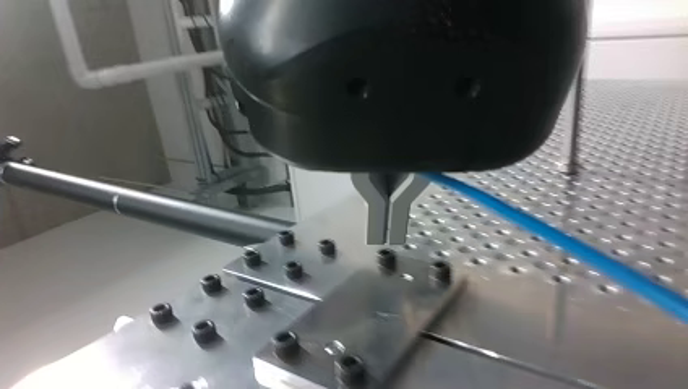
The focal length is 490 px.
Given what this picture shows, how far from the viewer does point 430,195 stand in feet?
1.162

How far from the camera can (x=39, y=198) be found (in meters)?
2.126

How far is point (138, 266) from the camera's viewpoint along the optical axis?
175.4 cm

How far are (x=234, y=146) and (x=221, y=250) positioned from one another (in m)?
0.526

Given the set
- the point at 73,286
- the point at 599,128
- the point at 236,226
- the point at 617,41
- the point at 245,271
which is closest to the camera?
the point at 245,271

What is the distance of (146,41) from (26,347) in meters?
1.584

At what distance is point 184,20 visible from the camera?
6.010 ft

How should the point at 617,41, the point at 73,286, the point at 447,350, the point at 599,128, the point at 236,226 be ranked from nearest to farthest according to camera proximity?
the point at 447,350 < the point at 236,226 < the point at 599,128 < the point at 617,41 < the point at 73,286

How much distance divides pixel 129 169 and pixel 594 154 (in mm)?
2444

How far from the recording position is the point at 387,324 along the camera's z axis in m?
0.204

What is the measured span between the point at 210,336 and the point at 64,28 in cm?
164.3

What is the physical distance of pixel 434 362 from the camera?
18.6cm

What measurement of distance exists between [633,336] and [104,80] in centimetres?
168.6

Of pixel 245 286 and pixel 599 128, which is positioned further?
pixel 599 128

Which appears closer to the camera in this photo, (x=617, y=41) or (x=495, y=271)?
(x=495, y=271)

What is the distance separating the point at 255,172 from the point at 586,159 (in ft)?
6.287

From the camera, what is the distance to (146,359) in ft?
0.656

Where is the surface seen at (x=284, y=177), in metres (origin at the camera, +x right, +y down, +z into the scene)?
(-0.285, -0.143, 2.160)

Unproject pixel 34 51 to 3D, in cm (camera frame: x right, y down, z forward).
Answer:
(-130.3, -65.9, 204.1)

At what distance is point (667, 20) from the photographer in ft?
3.912

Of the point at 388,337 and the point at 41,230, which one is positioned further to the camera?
the point at 41,230

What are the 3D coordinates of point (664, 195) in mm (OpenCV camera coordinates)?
(205, -10, 322)

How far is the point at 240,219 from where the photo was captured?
0.411 metres
